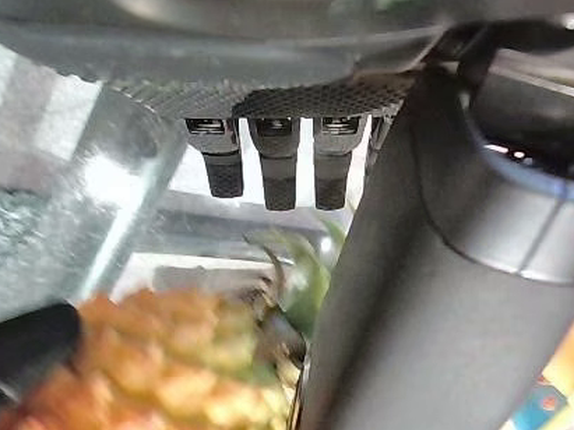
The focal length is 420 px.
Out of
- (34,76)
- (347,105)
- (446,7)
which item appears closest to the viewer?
(446,7)

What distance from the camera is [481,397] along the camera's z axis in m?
0.06

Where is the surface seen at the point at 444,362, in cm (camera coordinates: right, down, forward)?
(2.3, 2.1, 5.8)

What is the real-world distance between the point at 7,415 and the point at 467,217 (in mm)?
134

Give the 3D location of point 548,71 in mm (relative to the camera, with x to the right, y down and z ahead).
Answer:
(32, -17, 51)

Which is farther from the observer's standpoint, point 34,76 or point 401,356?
point 34,76

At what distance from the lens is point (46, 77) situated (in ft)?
0.75

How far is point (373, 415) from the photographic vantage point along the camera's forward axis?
0.222 feet

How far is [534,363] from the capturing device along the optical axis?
0.190ft

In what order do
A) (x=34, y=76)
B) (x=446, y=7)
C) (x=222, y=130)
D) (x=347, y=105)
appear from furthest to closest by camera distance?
(x=34, y=76) > (x=222, y=130) > (x=347, y=105) > (x=446, y=7)

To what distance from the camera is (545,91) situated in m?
0.05

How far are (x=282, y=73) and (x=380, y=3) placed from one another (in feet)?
0.06

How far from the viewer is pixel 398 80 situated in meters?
0.08

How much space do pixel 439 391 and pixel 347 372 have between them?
0.57 inches

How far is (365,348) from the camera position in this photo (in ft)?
0.21

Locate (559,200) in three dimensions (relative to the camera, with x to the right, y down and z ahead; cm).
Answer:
(3.0, -0.2, 4.6)

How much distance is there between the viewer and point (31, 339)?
129 mm

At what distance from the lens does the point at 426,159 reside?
0.05 meters

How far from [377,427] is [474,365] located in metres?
0.02

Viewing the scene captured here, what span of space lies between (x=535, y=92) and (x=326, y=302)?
0.05m

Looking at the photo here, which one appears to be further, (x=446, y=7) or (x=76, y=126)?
(x=76, y=126)

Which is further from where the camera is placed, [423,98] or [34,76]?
[34,76]

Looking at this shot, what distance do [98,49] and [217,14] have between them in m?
0.02
